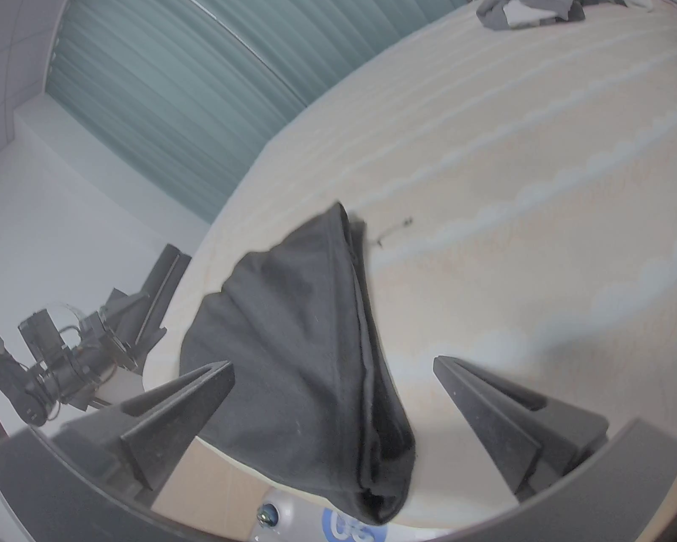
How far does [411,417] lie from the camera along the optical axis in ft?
0.29

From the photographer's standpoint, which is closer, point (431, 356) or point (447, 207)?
point (431, 356)

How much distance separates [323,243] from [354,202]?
6.5cm

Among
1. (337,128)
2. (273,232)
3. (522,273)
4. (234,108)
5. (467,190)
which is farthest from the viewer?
(234,108)

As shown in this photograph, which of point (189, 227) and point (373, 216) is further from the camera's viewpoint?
point (189, 227)

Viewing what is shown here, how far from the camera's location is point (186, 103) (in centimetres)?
114.6

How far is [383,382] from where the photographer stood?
10.6 cm

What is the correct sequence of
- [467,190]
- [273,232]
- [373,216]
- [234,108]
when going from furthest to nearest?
1. [234,108]
2. [273,232]
3. [373,216]
4. [467,190]

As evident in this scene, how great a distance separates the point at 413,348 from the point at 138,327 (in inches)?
84.06

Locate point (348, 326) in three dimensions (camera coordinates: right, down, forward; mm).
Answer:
(6, 32, 128)

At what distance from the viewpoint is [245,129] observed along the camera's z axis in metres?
1.36

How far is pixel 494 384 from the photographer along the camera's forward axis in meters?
0.07

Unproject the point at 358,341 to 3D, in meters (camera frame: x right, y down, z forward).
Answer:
(0.011, 0.039, 0.120)

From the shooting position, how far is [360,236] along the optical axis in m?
0.18

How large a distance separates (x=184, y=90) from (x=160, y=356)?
1795 millimetres

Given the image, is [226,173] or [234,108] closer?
[234,108]

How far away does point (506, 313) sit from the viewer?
0.280ft

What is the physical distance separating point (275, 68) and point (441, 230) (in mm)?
1619

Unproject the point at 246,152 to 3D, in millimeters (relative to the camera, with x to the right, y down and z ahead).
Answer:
(-734, -935, 1519)

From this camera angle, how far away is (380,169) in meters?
0.21

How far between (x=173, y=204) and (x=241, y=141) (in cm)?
112.6

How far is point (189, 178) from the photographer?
168.5cm

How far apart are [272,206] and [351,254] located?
27.7cm
